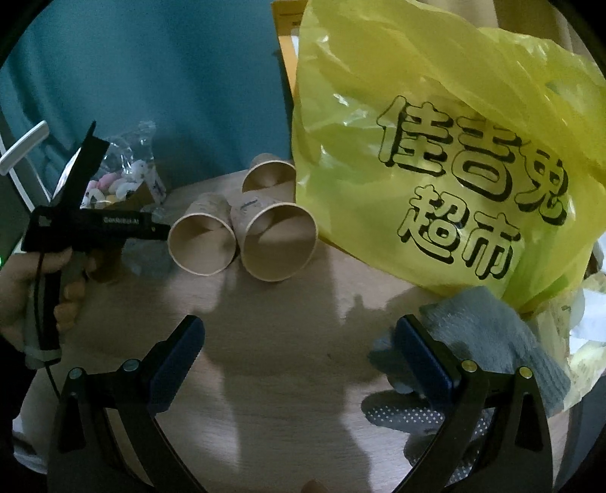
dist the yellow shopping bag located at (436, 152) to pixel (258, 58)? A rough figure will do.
28 centimetres.
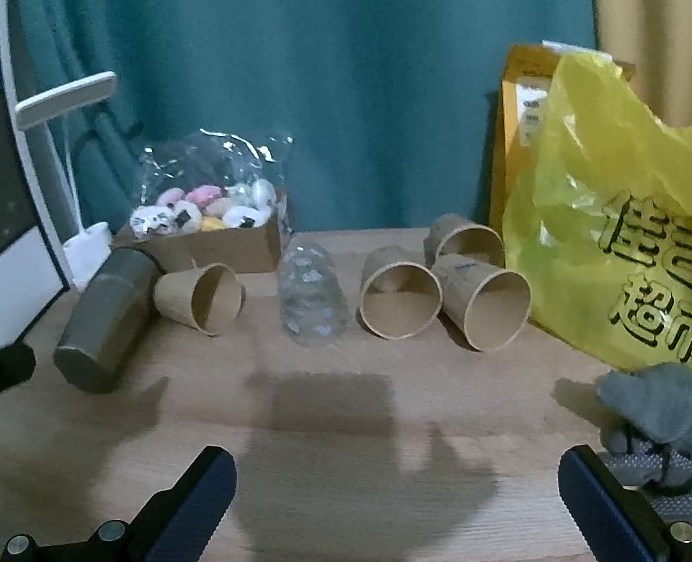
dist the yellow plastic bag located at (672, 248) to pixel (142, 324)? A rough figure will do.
53 centimetres.
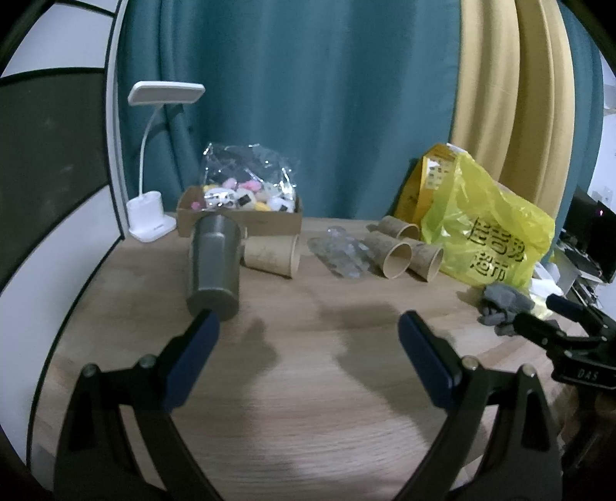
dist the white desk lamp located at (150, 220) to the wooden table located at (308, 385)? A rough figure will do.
45 centimetres.
